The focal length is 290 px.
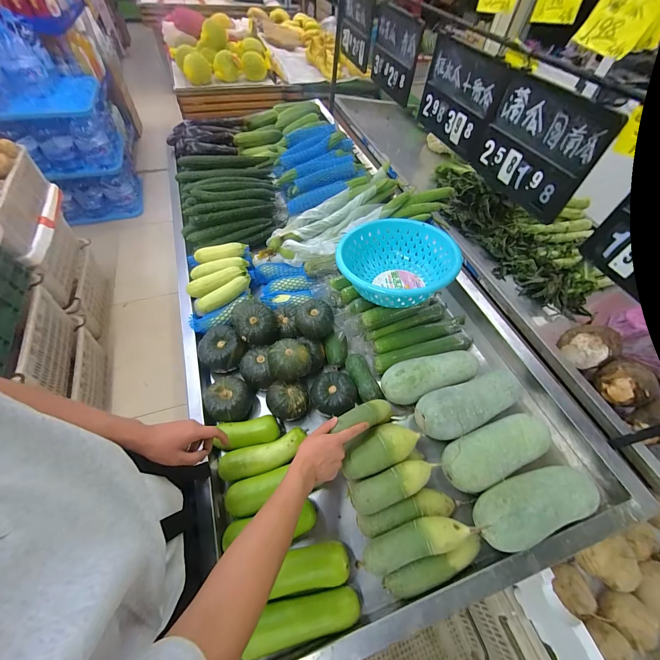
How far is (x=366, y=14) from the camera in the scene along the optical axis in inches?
45.24

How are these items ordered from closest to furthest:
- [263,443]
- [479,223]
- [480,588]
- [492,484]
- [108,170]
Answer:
[480,588] → [492,484] → [263,443] → [479,223] → [108,170]

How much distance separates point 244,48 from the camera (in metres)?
1.970

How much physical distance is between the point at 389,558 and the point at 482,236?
109.3 centimetres

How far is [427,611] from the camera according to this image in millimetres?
487

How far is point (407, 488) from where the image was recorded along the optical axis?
0.566 m

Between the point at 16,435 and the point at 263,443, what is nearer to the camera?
the point at 16,435

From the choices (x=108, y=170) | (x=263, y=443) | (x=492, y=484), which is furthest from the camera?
(x=108, y=170)

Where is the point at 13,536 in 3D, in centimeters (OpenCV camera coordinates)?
(-23.9, 15.6, 22.3)

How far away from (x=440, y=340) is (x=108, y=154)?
2392mm

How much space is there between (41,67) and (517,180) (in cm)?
268.3

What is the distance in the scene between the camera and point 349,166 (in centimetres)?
115.2

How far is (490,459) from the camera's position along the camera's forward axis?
58.0cm

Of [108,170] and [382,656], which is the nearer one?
[382,656]

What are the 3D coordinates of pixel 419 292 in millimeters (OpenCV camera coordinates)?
(209, -88, 689)

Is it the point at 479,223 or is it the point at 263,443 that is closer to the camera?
the point at 263,443

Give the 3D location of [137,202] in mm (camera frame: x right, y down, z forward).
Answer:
(-1515, -1003, 2316)

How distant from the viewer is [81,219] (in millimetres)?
2153

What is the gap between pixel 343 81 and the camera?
212.5cm

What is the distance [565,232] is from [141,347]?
7.352 ft

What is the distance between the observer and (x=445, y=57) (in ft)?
2.734

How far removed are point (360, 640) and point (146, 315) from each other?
192.8 cm

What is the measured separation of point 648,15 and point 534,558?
0.897 m
